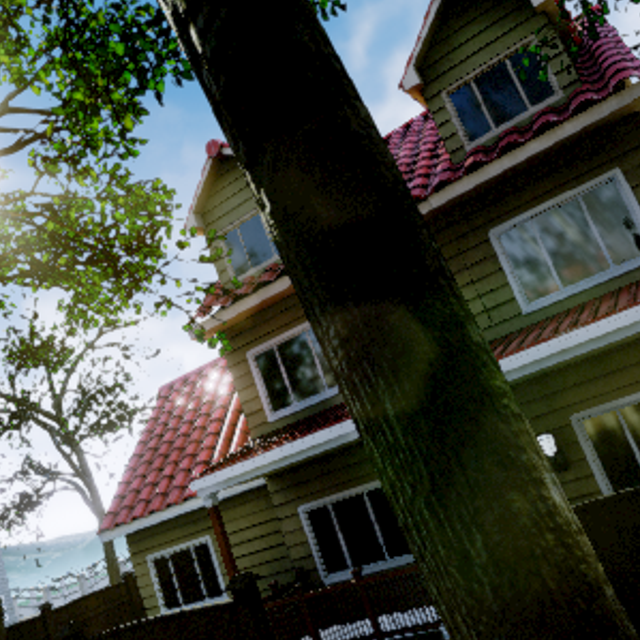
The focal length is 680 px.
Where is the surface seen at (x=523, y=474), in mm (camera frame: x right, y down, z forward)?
(628, 482, 2174)

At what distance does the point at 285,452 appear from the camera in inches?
399

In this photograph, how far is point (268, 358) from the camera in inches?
505

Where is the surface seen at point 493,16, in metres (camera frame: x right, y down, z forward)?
(2.66, -4.71, 10.79)

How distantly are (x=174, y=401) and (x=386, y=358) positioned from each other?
1640 cm

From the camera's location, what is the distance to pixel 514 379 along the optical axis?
8.91 m

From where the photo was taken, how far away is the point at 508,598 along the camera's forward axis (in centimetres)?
206

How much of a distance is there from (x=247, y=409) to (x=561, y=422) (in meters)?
5.65

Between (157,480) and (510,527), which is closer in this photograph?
(510,527)

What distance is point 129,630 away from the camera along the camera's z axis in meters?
7.74

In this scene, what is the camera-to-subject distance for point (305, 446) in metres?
9.98

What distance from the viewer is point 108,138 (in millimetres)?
9483

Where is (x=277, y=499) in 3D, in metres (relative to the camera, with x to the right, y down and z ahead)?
(-0.82, 3.32, 12.61)

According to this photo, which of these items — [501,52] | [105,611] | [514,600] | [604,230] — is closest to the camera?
[514,600]

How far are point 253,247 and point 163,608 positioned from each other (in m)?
8.42

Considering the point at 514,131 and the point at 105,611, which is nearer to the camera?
the point at 514,131

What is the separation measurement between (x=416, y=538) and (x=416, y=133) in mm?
12954

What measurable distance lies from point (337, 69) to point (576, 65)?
9.96 m

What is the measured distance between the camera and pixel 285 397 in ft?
41.4

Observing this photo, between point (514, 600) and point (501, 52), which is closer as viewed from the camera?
point (514, 600)

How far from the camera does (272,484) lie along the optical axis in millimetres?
12667

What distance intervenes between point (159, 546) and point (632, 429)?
10.3m

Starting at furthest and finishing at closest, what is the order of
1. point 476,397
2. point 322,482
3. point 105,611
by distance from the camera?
point 105,611
point 322,482
point 476,397
